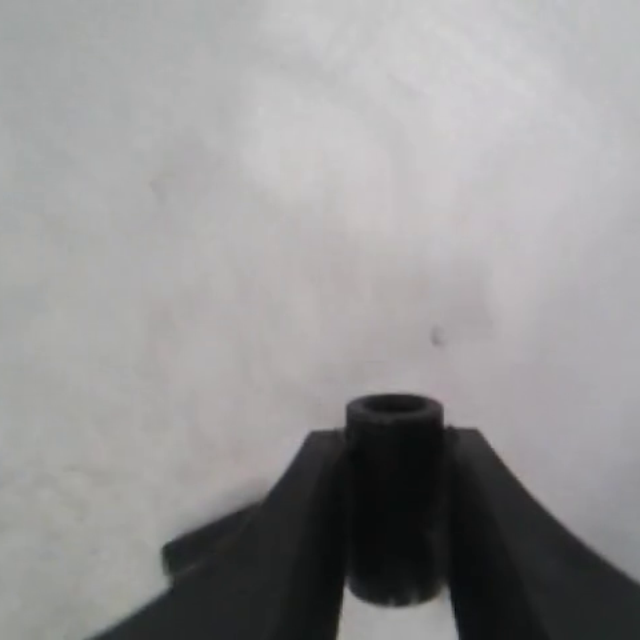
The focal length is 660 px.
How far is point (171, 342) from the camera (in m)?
0.200
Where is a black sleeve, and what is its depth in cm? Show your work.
Location: (394, 500)
Opposite edges: (396, 393), (400, 605)
Apparent size = sqrt((400 - 396)^2 + (605 - 393)^2) = 212 px
Actual size: about 3.4 cm
Distance = focal length * actual size / apparent size = 660 * 3.4 / 212 = 10.6 cm
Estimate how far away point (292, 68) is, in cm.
22.0
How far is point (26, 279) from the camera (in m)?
0.194
